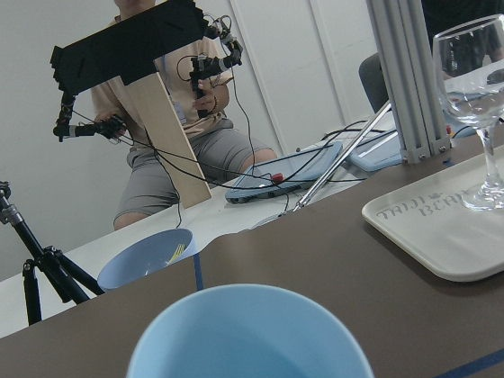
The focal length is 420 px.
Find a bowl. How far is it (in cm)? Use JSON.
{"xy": [165, 247], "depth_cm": 86.4}
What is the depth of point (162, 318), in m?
0.206
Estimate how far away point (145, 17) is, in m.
1.100
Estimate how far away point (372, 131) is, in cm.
114.7
